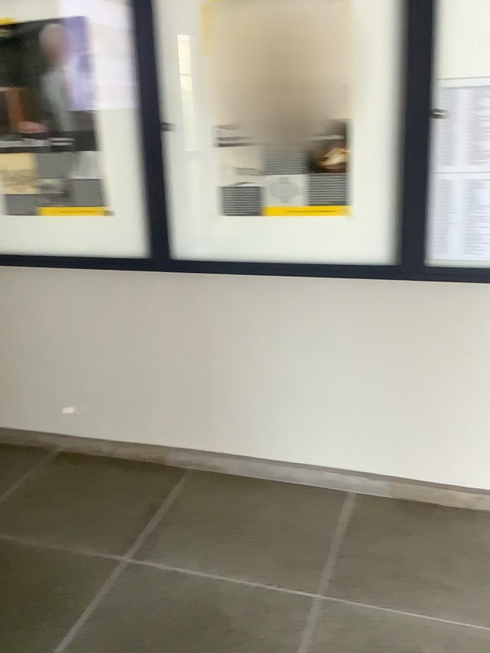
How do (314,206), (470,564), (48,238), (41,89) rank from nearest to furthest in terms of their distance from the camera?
(470,564)
(314,206)
(41,89)
(48,238)

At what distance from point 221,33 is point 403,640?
81.6 inches

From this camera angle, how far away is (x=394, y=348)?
8.82ft

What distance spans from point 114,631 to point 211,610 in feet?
0.97

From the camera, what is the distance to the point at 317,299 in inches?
108

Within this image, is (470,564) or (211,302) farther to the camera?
(211,302)

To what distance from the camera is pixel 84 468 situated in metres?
3.08

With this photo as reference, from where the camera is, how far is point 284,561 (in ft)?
8.03

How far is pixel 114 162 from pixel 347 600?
5.95 ft

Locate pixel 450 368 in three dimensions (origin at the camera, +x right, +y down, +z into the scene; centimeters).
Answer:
(75, 15, 264)

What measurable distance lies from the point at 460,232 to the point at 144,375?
142 cm

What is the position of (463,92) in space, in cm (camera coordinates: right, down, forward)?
(71, -76, 232)

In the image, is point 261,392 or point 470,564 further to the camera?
point 261,392

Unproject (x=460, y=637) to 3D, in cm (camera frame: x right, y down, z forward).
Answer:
(61, 89, 209)

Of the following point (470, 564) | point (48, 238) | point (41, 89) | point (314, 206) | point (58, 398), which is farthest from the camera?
point (58, 398)

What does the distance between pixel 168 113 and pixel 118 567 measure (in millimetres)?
1643

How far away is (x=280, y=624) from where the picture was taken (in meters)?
2.16

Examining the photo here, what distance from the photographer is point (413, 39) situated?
2314 millimetres

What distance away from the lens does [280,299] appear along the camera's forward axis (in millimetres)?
2787

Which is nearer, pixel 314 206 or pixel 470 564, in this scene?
pixel 470 564

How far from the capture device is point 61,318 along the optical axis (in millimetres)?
3128

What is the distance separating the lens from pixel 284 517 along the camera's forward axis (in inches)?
106

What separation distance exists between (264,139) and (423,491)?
147 cm
